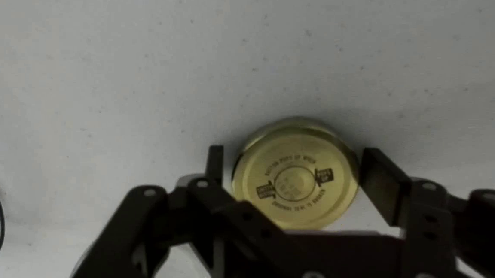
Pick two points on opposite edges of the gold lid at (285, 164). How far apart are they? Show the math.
True size ≈ 6.2 cm
Edges: (248, 141), (348, 205)
Apparent size = sqrt((348 - 248)^2 + (205 - 141)^2) = 119 px
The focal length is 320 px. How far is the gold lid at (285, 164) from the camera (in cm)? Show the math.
Distance from the camera = focal length * true size / apparent size = 320 * 6.2 / 119 = 16.7 cm
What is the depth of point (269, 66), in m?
0.154
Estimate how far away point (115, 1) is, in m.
0.143
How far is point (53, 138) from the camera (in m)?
0.170
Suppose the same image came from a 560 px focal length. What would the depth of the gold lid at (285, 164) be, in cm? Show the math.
Distance from the camera = focal length * true size / apparent size = 560 * 6.2 / 119 = 29.2 cm
